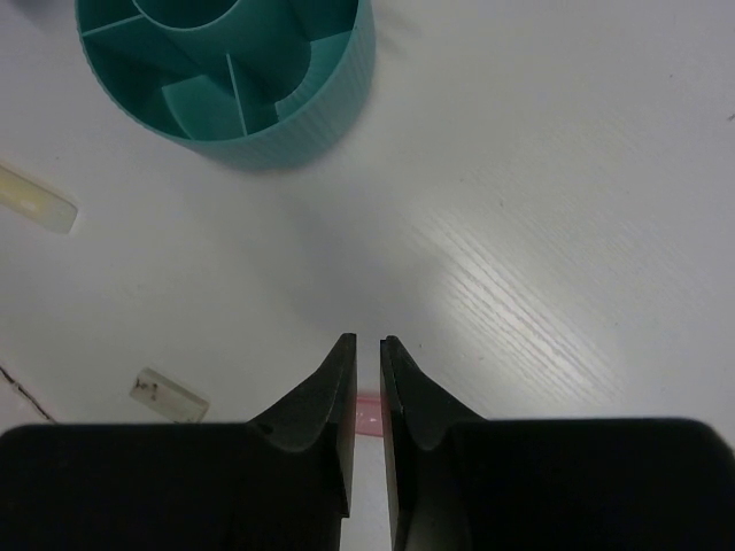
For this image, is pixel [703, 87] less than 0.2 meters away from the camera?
Nope
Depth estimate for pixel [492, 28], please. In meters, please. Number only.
0.293
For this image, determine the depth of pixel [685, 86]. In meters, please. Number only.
0.281
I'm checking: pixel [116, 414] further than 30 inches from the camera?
Nope
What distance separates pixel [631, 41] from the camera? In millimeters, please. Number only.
284
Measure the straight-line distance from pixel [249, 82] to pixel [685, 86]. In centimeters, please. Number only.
26.6
